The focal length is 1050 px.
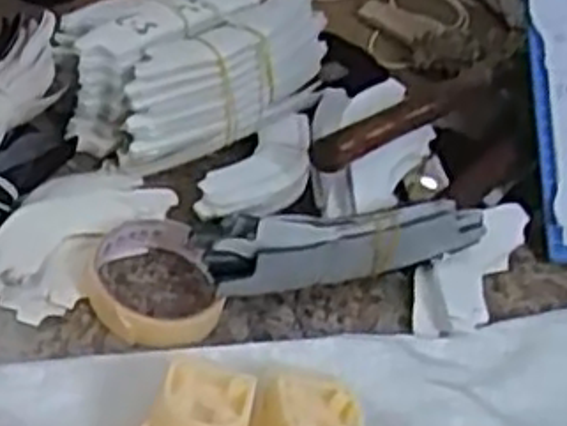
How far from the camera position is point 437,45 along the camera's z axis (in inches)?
34.36

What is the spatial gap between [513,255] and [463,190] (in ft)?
0.18

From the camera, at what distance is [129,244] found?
0.66 meters

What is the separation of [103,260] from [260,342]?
111 mm

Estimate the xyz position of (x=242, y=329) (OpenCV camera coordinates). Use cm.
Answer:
(-2.5, 7.0, 63.9)

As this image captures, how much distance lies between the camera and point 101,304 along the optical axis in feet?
2.04

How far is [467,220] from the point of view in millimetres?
691

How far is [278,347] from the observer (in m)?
0.63

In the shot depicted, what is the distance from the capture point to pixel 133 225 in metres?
0.66

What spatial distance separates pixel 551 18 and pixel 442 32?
116 mm

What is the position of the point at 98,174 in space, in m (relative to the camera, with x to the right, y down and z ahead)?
(-0.124, -0.026, 0.701)

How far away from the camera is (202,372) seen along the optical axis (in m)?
0.55

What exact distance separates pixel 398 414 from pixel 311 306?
9.1cm

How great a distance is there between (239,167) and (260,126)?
0.116 ft

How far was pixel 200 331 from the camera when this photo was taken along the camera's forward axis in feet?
2.04

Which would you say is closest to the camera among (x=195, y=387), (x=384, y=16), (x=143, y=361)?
(x=195, y=387)

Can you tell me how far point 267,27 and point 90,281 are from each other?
230mm

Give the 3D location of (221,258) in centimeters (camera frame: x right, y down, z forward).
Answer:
(-3.7, 2.8, 63.4)

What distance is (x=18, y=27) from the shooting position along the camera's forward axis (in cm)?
67.2

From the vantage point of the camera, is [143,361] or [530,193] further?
[530,193]

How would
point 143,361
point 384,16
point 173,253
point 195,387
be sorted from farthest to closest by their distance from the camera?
point 384,16, point 173,253, point 143,361, point 195,387

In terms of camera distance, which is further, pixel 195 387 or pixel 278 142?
pixel 278 142

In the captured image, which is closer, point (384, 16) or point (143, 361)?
point (143, 361)
